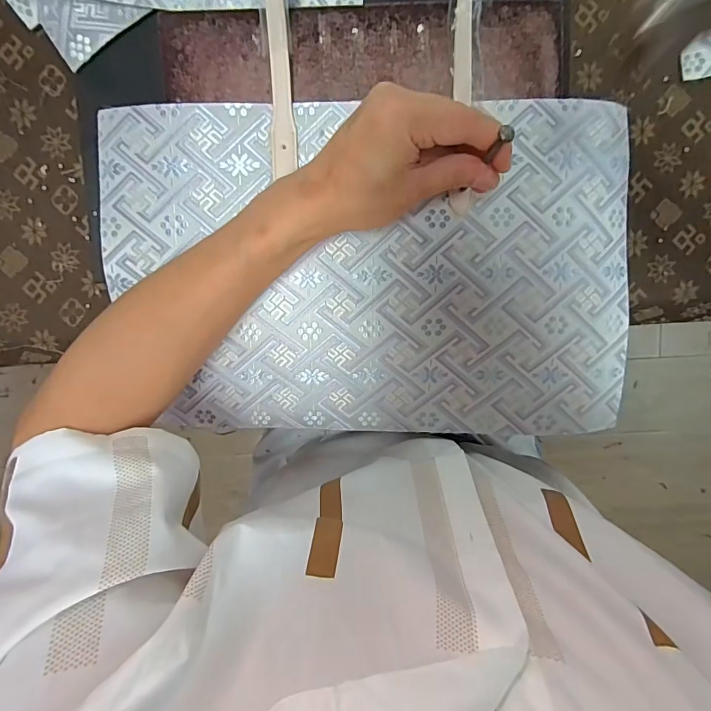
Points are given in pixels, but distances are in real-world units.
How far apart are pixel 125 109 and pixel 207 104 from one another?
6.0 centimetres

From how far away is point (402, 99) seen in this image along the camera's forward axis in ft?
0.810

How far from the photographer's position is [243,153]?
0.330m

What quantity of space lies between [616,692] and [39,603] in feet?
0.906

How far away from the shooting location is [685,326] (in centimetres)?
113.7

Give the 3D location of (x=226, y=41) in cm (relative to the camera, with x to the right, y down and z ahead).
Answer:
(-9.6, -23.2, 32.3)

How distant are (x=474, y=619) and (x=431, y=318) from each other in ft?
0.689

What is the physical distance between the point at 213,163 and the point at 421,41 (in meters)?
0.181

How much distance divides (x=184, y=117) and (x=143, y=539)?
0.956 ft

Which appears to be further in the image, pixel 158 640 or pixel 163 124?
pixel 163 124

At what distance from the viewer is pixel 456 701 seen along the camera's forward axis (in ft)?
0.546

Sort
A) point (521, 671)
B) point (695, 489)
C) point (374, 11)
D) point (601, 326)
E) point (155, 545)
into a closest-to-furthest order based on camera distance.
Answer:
point (521, 671) < point (155, 545) < point (374, 11) < point (601, 326) < point (695, 489)

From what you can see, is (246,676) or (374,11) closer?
(246,676)

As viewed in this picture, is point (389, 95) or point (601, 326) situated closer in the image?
point (389, 95)

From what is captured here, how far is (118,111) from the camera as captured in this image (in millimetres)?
323

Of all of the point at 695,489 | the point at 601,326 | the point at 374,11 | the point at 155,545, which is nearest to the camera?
the point at 155,545

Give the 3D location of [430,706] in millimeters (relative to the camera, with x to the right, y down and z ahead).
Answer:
(28, 131, 162)

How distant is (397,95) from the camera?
9.78 inches

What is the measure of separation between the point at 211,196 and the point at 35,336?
0.650 ft

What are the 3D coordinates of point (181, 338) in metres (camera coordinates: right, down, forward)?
(-0.115, -0.011, 0.289)

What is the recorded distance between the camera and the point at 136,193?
0.330 m

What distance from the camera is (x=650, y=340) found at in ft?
3.726

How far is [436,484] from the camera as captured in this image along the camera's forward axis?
335 millimetres
